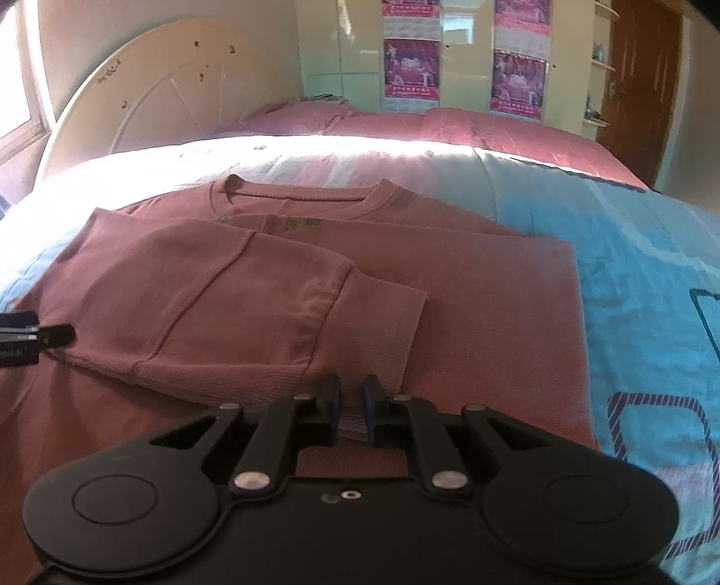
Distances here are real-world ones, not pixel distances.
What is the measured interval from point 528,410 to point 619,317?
12.4 cm

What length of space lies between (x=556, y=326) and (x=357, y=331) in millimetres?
124

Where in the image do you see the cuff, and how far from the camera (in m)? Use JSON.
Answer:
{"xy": [382, 324], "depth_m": 0.185}

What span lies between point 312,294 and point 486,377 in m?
0.112

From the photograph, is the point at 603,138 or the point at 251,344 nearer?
the point at 251,344

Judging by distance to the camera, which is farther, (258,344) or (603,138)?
(603,138)

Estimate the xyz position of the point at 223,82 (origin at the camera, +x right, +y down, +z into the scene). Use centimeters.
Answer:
(-63.2, -106.0, 119.3)

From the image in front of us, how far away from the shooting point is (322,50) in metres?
1.858

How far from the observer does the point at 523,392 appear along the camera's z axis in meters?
0.155

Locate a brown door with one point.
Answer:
[638, 81]

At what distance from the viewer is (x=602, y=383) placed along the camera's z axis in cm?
15.9

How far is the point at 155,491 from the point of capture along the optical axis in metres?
0.048

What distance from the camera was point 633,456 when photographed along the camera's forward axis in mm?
125

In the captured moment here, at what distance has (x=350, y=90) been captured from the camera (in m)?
2.063

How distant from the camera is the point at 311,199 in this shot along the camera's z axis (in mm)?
312

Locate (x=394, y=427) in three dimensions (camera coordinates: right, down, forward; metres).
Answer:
(0.010, 0.034, 0.095)

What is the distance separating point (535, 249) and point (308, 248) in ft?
0.584

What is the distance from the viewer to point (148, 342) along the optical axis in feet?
0.593
